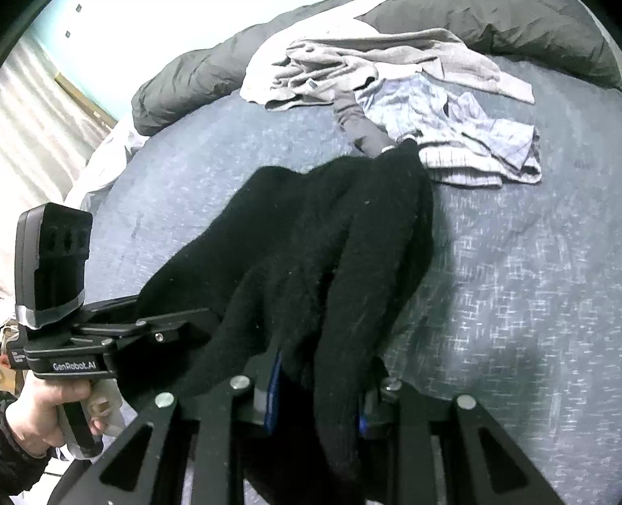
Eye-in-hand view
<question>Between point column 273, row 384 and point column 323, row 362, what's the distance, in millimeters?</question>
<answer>21</answer>
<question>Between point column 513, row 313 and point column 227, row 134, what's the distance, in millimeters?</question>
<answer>602</answer>
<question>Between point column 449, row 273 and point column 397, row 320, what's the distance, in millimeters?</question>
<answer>63</answer>
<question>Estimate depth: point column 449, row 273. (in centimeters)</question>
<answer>19.3</answer>
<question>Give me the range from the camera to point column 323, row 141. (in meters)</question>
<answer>0.358</answer>
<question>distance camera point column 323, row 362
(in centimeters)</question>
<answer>8.7</answer>
